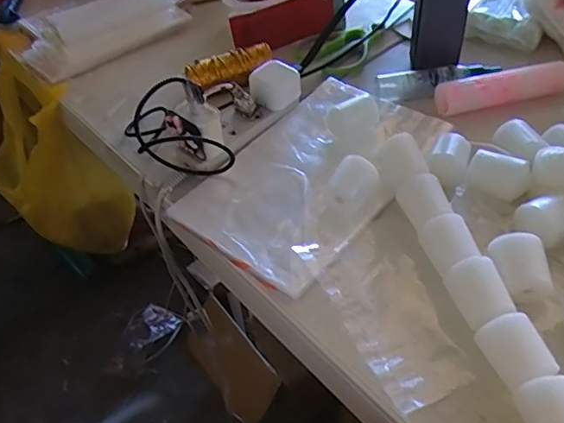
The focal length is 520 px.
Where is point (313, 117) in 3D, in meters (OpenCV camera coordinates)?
(0.036, -0.105, 0.587)

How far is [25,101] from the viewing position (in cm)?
87.8

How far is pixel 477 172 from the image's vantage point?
472 millimetres

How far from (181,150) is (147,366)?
0.834 m

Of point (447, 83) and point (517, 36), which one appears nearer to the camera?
point (447, 83)

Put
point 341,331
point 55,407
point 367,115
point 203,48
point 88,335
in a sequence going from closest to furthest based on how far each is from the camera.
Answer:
point 341,331 → point 367,115 → point 203,48 → point 55,407 → point 88,335

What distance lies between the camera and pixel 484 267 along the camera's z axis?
0.385 m

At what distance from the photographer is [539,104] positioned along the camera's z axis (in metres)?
0.583

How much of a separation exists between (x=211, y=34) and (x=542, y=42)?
461 mm

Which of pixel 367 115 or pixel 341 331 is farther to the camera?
pixel 367 115

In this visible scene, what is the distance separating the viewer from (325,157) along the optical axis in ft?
1.744

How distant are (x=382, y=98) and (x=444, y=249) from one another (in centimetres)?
24.4

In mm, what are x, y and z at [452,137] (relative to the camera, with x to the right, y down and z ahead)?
(164, -72, 511)

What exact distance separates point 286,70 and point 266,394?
2.003 feet

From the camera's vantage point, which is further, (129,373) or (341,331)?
(129,373)

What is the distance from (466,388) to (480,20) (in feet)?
1.568

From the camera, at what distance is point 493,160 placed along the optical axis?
0.470 m

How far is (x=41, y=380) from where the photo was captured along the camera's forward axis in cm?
122.7

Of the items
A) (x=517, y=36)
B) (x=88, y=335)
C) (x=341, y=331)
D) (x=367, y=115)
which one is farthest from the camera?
(x=88, y=335)

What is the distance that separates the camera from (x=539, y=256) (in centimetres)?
39.3

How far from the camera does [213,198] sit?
497 millimetres

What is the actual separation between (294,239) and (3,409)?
3.517 feet

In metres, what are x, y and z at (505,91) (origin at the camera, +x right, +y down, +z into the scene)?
(0.233, -0.125, 0.550)
